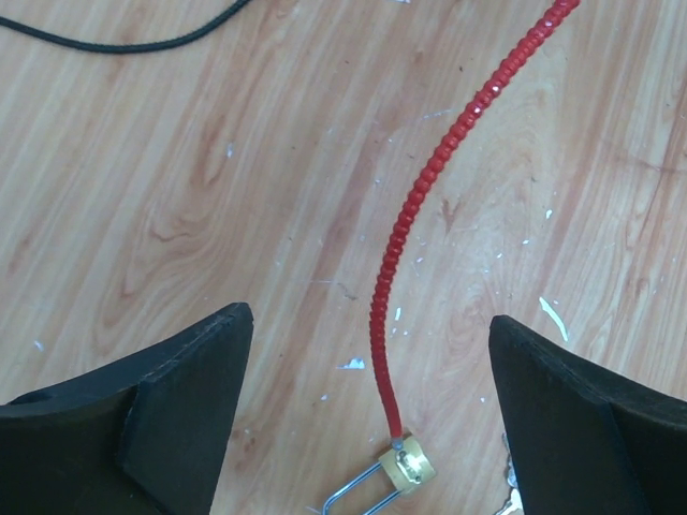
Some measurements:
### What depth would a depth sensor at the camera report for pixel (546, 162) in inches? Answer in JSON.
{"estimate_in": 12.4}

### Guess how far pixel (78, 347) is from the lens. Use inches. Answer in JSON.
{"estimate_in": 11.4}

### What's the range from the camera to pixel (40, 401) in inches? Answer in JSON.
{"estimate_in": 2.9}

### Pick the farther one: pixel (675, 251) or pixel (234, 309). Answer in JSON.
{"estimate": "pixel (675, 251)"}

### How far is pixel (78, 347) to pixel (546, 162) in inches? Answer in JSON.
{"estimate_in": 12.9}

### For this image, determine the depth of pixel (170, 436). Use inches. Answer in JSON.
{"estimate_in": 3.7}

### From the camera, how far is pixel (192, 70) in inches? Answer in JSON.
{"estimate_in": 12.2}

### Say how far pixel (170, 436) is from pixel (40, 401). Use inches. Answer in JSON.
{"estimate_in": 1.1}

